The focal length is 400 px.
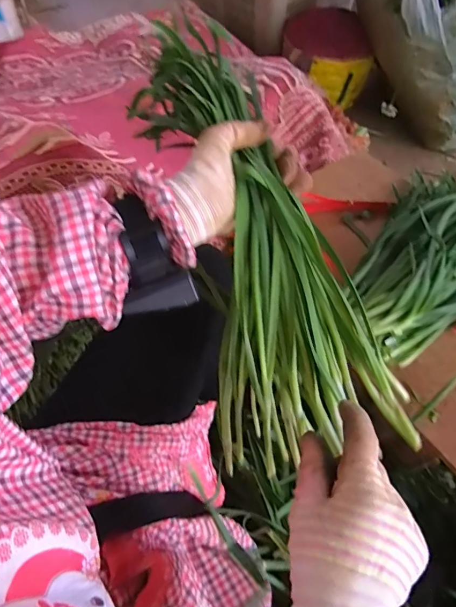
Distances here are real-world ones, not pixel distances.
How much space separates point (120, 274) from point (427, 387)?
44.5cm

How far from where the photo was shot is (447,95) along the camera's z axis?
1.088m

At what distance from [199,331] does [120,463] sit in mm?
229

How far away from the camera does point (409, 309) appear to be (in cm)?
52.3

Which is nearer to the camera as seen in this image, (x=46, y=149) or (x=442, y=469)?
(x=46, y=149)

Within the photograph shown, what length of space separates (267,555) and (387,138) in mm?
1220

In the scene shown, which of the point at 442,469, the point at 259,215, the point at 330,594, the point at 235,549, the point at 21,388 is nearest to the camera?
the point at 330,594

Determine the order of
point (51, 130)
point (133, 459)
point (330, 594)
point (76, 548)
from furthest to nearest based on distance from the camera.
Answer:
1. point (51, 130)
2. point (133, 459)
3. point (76, 548)
4. point (330, 594)

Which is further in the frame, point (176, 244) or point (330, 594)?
point (176, 244)

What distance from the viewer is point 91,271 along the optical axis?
292mm

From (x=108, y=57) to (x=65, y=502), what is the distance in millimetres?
1207

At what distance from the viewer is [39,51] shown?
3.677 ft

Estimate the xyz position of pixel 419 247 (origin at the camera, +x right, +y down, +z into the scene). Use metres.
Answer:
(0.292, -0.086, 0.607)

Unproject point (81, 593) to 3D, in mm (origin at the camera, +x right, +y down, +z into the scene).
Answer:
(-91, 181, 253)

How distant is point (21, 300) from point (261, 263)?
0.646 ft

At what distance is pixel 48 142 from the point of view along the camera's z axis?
524 mm

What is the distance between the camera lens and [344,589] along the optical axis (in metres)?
0.232

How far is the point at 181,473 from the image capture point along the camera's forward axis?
0.448m

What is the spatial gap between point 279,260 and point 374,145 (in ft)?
3.705

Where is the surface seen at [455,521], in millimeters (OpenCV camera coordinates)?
(381, 364, 670)

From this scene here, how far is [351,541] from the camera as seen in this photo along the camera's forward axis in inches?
9.38

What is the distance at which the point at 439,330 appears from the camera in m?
0.564

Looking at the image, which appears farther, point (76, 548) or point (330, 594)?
point (76, 548)
